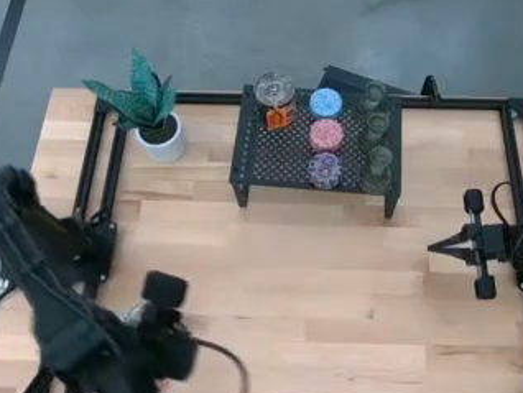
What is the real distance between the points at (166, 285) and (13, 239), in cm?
19.9
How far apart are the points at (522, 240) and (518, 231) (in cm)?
1.7
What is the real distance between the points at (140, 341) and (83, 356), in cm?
11.7
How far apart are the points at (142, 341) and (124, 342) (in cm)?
8.3
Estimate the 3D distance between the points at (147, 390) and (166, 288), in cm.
15.1
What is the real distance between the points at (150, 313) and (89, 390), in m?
0.16
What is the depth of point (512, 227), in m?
0.87
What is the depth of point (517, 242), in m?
0.87
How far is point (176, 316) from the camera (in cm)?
72.9
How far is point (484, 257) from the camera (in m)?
0.90
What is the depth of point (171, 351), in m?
0.67
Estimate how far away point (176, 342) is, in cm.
66.6
